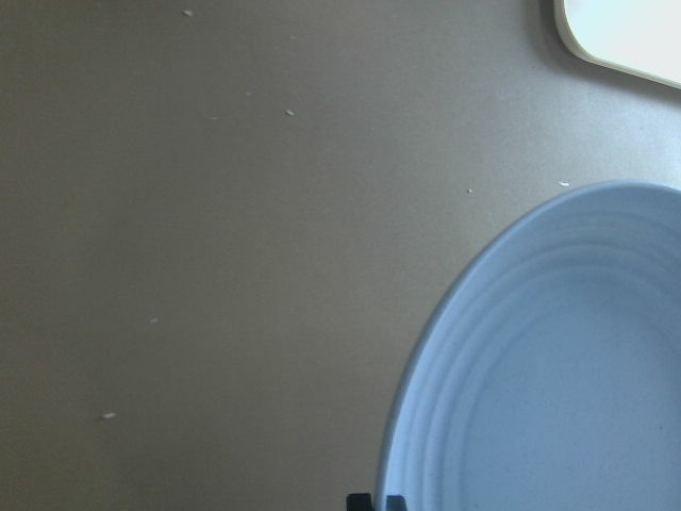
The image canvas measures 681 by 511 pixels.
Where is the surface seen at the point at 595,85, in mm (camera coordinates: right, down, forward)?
(199, -135, 387)

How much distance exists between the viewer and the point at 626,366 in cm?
20.9

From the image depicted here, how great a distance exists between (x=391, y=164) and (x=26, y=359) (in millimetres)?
207

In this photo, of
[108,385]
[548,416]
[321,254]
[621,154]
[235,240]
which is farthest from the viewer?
[621,154]

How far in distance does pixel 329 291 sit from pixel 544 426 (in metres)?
0.124

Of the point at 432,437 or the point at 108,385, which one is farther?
the point at 108,385

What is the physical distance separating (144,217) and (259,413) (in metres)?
0.110

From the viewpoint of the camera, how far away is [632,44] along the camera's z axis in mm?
408

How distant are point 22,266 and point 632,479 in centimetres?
27.0

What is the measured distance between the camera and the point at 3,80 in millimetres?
207

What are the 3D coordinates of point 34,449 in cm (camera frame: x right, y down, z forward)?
(-12.6, 7.9, 20.3)

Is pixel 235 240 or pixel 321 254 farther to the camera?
pixel 321 254

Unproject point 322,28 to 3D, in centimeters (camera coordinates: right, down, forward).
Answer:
(-1.0, -12.9, 27.8)

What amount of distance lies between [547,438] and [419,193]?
0.158 m

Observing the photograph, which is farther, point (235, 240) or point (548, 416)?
point (235, 240)

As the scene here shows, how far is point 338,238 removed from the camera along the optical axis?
27.5cm

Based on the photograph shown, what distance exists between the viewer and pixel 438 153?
1.020ft

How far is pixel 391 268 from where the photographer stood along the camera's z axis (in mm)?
289

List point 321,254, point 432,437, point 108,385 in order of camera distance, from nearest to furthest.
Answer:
1. point 432,437
2. point 108,385
3. point 321,254

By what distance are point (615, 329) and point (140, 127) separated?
0.229 meters

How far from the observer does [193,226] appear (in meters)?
0.239

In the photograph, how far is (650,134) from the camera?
417mm

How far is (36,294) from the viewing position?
0.207 m
